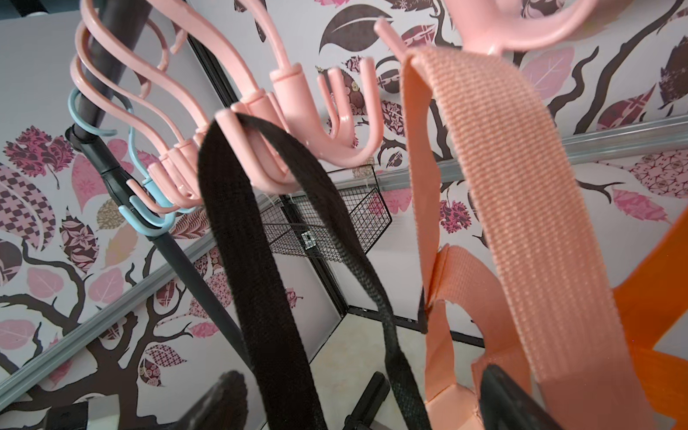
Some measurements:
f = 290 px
Query: distance from camera to pixel <649, 37>? A rough figure will do. Reply in plain English.
Result: The depth at pixel <649, 37> is 0.31 metres.
Query: distance from camera to pixel <654, 114>? A rough figure will do. Reply in plain English.
Result: The depth at pixel <654, 114> is 0.34 metres.
Query: distance from camera to pixel <131, 311>? A rough figure will do. Reply in plain English.
Result: The depth at pixel <131, 311> is 0.65 metres.
Query: distance from camera to pixel <408, 15>? A rough figure will do. Reply in plain English.
Result: The depth at pixel <408, 15> is 0.45 metres.
